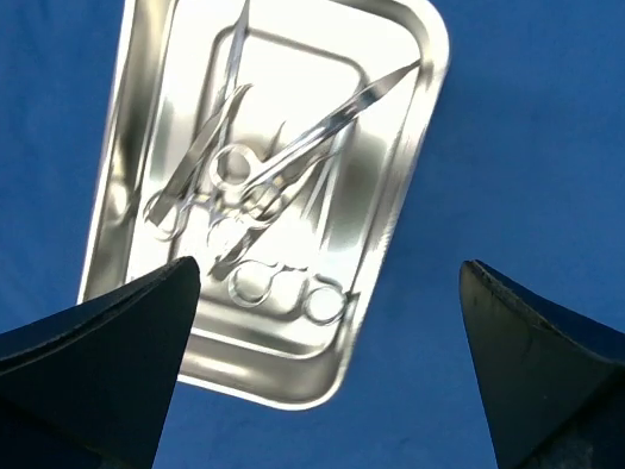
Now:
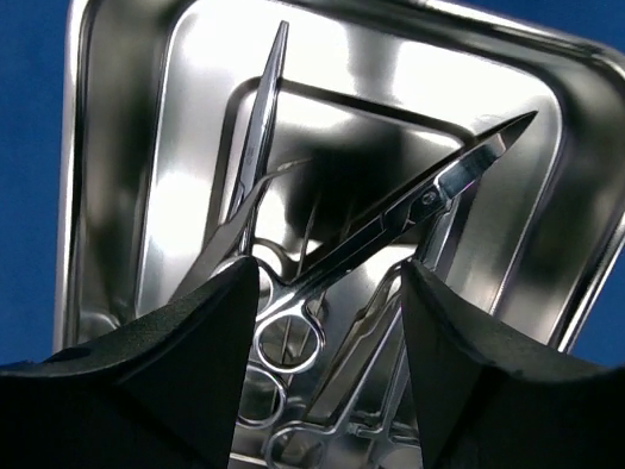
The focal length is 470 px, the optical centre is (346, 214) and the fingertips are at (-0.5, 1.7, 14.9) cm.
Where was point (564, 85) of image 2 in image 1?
[409, 28]
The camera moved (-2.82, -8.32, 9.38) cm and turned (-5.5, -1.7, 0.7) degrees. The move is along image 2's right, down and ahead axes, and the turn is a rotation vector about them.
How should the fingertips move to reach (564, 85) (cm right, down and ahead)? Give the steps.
Same point in image 1: (409, 28)
Lens distortion: small
Without the rotation = (409, 28) rotated by (5.5, 1.7, -0.7) degrees = (424, -28)
Shift in x = 424 - 564 = -140 px
Pixels from centre = 424 - 346 = 78 px
Depth = (focal length × move right - pixels from centre × move ahead) / shift = (470 × (-2.82) - 78 × 9.38) / (-140) = (-1325.4 - 731.64) / (-140) = -2057.04 / (-140) = 14.7 cm
Right of the camera = (x - centre x) × depth / focal length = (564 - 346) × 14.7 / 470 = 6.8 cm
Down from the camera = (y - centre y) × depth / focal length = (85 - 214) × 14.7 / 470 = -4.0 cm
From the fingertips = (right, down, depth) - fingertips = (6.8, -4.0, 14.7) - (-0.5, 1.7, 14.9) = (7.3, -5.7, -0.2) cm
Between the fingers? no
